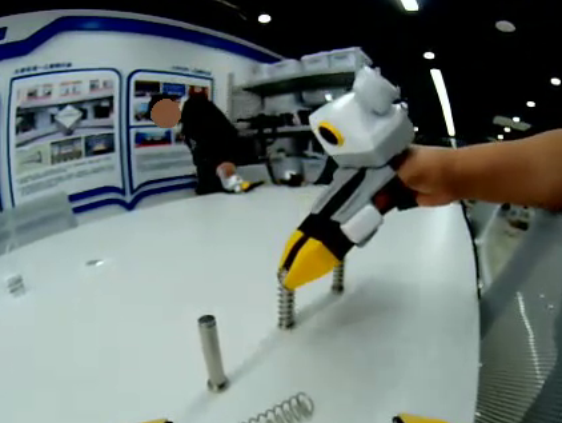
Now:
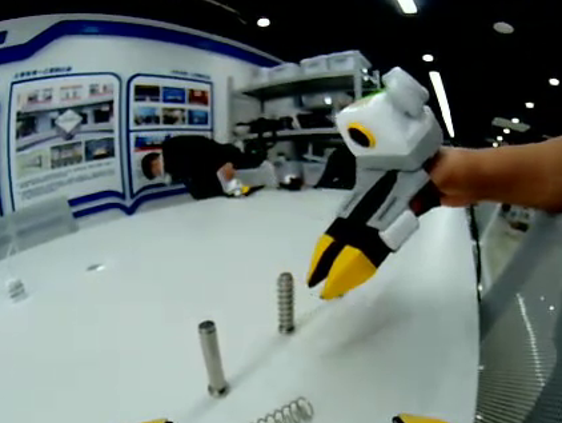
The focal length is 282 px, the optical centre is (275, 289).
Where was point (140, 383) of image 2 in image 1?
[139, 379]
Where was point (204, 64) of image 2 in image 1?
[204, 60]
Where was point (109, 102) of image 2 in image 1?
[109, 97]
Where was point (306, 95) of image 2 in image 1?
[307, 91]
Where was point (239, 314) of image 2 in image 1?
[238, 309]
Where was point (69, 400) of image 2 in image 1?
[68, 396]
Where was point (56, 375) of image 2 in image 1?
[55, 371]
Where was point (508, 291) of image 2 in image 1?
[507, 289]
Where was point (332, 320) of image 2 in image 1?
[331, 316]
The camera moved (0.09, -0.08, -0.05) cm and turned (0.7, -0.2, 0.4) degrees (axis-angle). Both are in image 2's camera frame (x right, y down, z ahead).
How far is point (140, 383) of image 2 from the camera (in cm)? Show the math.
In image 1: (139, 379)
Lens distortion: too large to triangulate
Depth by eye: about 20.3 cm
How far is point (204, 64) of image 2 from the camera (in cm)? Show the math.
In image 1: (204, 60)
Lens distortion: too large to triangulate
Depth by eye: about 207.6 cm
